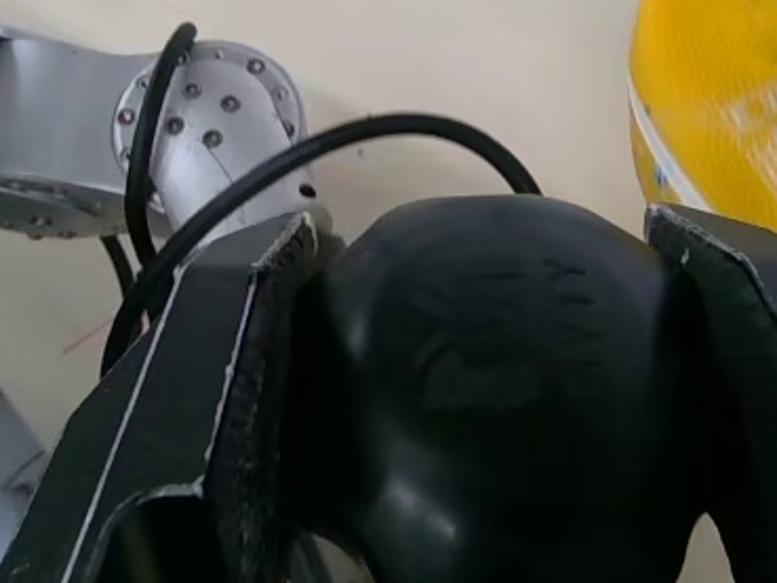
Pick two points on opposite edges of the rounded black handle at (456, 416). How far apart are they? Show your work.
True size: about 3.7 cm
Edges: (312, 405), (713, 436)
Apparent size = sqrt((713 - 312)^2 + (436 - 405)^2) = 402 px
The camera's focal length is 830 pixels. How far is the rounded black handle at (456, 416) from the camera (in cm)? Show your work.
Depth = focal length * true size / apparent size = 830 * 3.7 / 402 = 7.6 cm
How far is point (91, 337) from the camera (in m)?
0.308
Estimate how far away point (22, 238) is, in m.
0.345
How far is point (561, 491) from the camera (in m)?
0.068
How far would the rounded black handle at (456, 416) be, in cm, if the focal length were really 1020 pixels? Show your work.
Depth = focal length * true size / apparent size = 1020 * 3.7 / 402 = 9.4 cm
